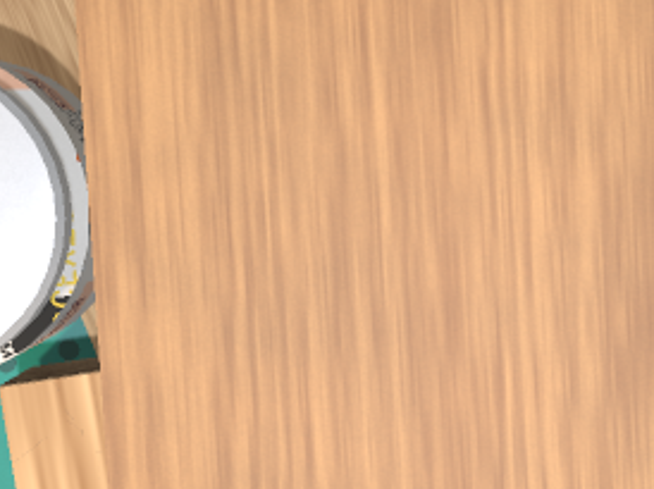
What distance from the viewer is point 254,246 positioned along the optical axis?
16.98 inches

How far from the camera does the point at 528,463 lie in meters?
0.431

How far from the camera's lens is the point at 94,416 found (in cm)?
55.1

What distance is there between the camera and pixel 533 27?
427 millimetres

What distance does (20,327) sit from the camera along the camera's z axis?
50.4 centimetres
